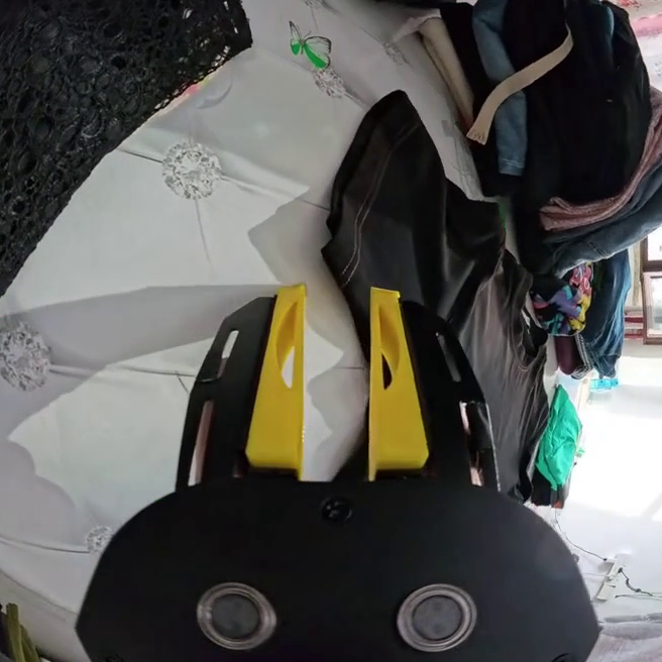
Q: Estimate the true distance between pixel (369, 42) and pixel (307, 156).
1) 36 cm
2) 20 cm
3) 12 cm
A: 2)
Q: Does the camera see pixel (562, 193) from a shorter distance than pixel (162, 447)?
1) Yes
2) No
A: 2)
Q: What's the camera depth reading for pixel (369, 42)?
1) 21 cm
2) 13 cm
A: 1)
Q: i need the depth for pixel (239, 83)
1) 10 cm
2) 15 cm
A: 2)
Q: How far apart are pixel (162, 447) and pixel (562, 193) in real space, point to point?
1) 112 cm
2) 58 cm
A: 2)
Q: What's the distance from my viewpoint to pixel (402, 108)?
1) 23 cm
2) 41 cm
3) 74 cm
A: 1)
Q: Checking: how far is pixel (351, 114) from my camera right now?
1) 21 cm
2) 40 cm
A: 1)
